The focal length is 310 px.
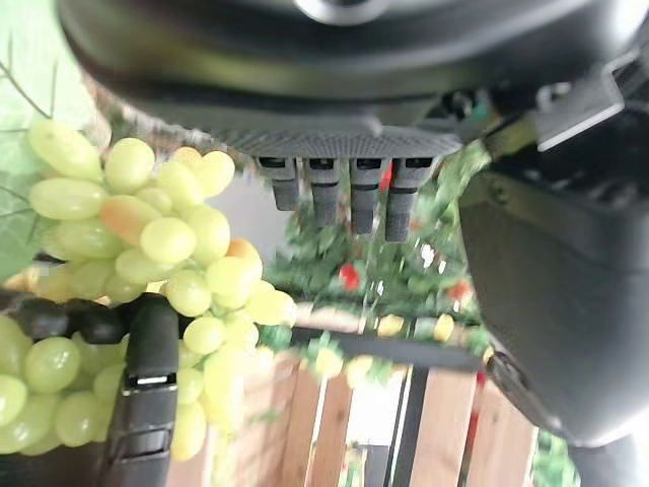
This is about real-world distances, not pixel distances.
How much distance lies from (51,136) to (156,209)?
51mm

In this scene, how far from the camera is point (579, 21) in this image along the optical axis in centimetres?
3.9

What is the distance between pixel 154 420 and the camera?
116 mm

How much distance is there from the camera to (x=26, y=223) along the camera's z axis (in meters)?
0.139

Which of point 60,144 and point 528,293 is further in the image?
point 60,144

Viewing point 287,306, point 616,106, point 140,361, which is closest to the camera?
point 616,106

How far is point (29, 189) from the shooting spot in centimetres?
13.6

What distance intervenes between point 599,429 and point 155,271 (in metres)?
0.158

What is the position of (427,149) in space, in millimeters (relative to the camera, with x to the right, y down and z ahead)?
(22, -26, 77)

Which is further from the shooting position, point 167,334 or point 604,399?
point 167,334

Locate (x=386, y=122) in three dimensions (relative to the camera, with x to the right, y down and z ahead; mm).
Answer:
(9, -26, 61)

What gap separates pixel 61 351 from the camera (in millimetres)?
123

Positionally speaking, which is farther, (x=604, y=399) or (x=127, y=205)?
(x=127, y=205)

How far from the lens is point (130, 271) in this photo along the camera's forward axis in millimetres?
139

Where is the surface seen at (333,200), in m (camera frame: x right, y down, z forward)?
(-0.003, -0.027, 0.157)

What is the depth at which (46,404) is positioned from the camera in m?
0.120

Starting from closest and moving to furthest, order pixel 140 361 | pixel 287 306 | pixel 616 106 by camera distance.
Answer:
pixel 616 106 → pixel 140 361 → pixel 287 306

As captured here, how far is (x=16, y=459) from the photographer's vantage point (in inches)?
5.38

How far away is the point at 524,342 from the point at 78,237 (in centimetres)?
17.3

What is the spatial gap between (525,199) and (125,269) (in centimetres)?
15.4

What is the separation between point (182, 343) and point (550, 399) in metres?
0.142

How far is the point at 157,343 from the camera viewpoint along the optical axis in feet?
0.417
